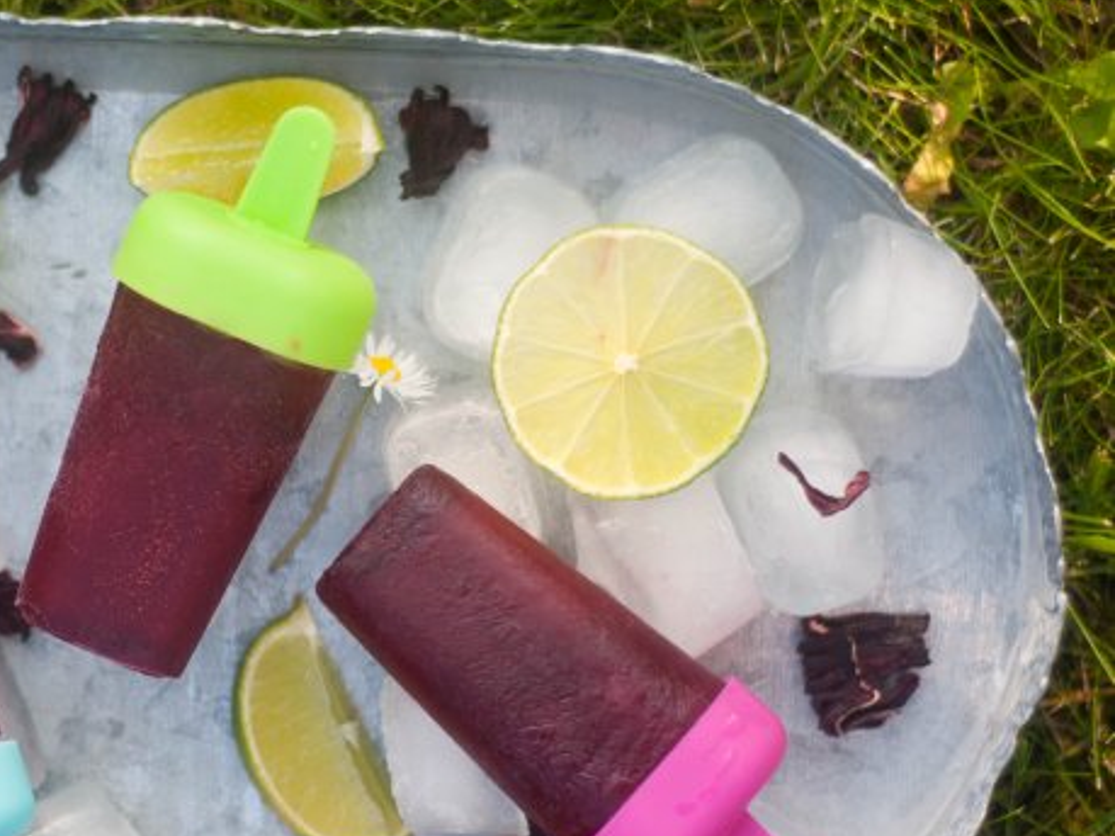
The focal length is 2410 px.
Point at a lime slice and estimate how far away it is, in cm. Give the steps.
Pixel: (627, 360)
Edges: (513, 431), (746, 290)
Size in pixels = √((746 − 513)² + (431 − 290)²) = 272 px
Physical size ≈ 5.3 cm
Depth = focal length × physical size ÷ size in pixels = 2410 × 5.3 ÷ 272 = 47.0 cm
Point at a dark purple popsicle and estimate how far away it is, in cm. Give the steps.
Pixel: (513, 652)
Edges: (368, 526), (649, 769)
Size in pixels = √((649 − 368)² + (769 − 526)²) = 371 px
Physical size ≈ 7.0 cm
Depth = focal length × physical size ÷ size in pixels = 2410 × 7.0 ÷ 371 = 45.5 cm
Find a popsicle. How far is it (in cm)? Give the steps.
Pixel: (195, 404)
Edges: (98, 652), (317, 113)
Size in pixels = √((317 − 98)² + (652 − 113)²) = 582 px
Physical size ≈ 10.9 cm
Depth = focal length × physical size ÷ size in pixels = 2410 × 10.9 ÷ 582 = 45.1 cm
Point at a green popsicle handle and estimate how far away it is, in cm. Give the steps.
Pixel: (256, 256)
Edges: (142, 202), (375, 309)
Size in pixels = √((375 − 142)² + (309 − 202)²) = 256 px
Physical size ≈ 4.7 cm
Depth = focal length × physical size ÷ size in pixels = 2410 × 4.7 ÷ 256 = 44.2 cm
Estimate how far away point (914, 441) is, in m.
0.49
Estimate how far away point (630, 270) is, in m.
0.47
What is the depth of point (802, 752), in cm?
49.0
